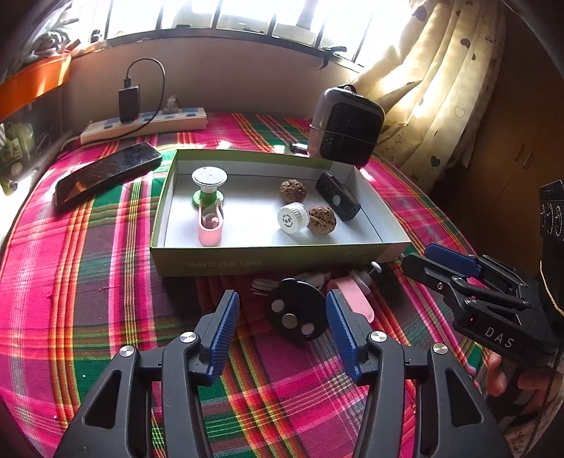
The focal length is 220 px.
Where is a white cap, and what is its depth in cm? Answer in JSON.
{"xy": [292, 215], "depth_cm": 19.8}
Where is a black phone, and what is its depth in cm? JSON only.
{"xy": [134, 161], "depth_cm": 22.3}
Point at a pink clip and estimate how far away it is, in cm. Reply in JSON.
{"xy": [210, 221], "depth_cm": 18.0}
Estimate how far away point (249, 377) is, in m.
0.120
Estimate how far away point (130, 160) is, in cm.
22.3
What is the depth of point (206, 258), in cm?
14.2
